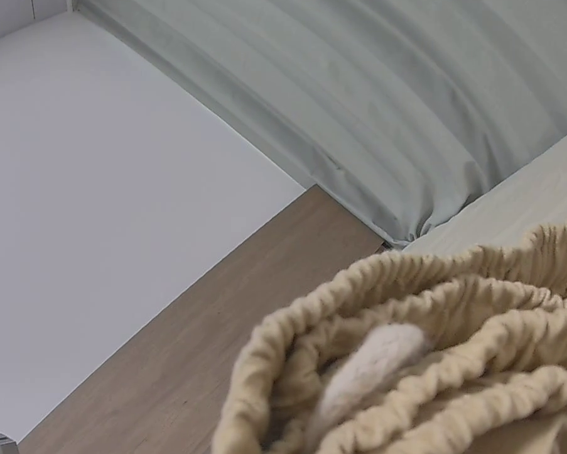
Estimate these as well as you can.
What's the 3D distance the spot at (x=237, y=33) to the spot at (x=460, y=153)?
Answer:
96.8 cm
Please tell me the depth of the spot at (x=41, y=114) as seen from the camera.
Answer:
128.8 cm
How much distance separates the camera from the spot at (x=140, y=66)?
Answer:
161.8 cm
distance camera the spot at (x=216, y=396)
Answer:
86.7 cm
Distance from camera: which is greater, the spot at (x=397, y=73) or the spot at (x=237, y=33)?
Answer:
the spot at (x=237, y=33)
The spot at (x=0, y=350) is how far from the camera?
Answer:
78.1 cm
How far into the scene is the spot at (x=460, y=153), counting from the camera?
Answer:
95.5 cm
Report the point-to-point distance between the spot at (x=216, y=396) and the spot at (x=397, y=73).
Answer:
113.0 cm
